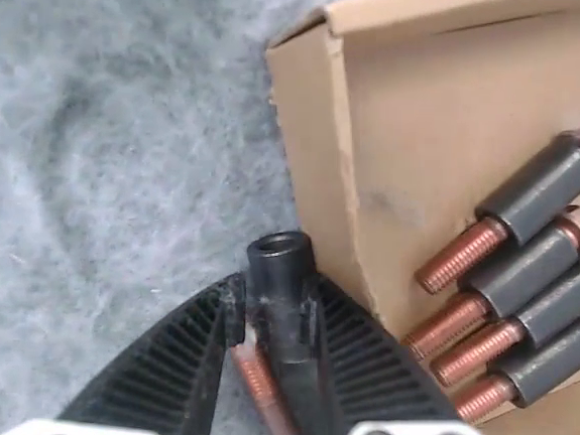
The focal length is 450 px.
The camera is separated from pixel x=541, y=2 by 121 mm.
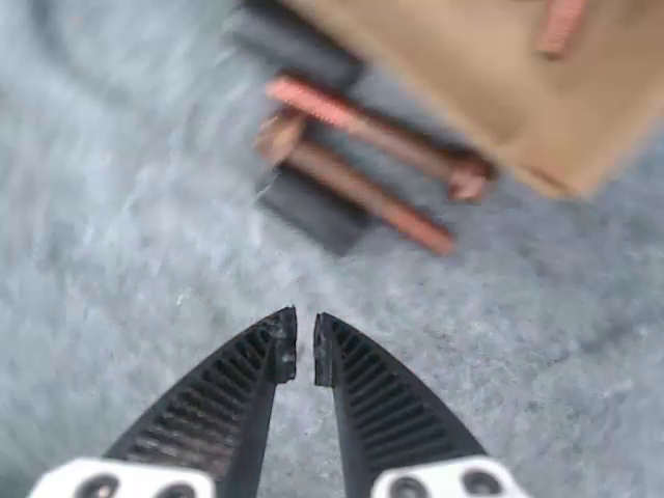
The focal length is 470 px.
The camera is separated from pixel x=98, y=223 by 164 mm.
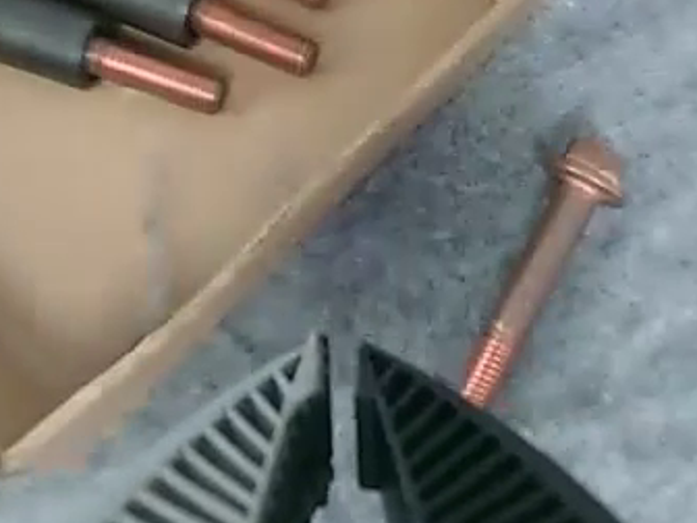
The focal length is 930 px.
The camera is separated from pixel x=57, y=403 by 214 mm.
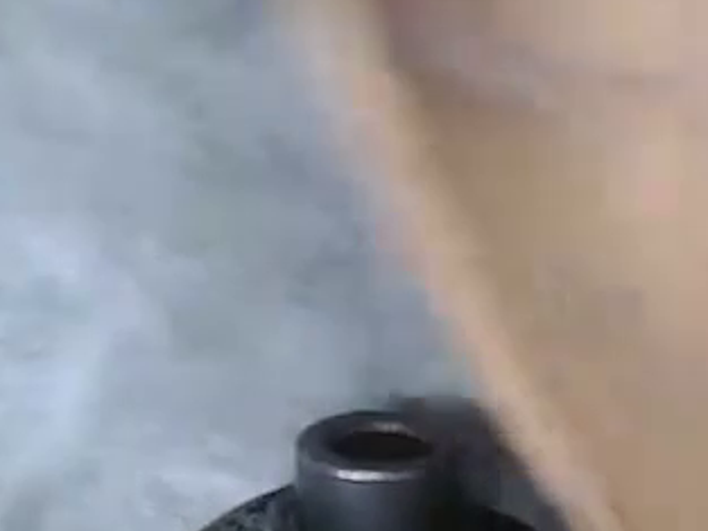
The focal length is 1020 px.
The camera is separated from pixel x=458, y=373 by 130 mm.
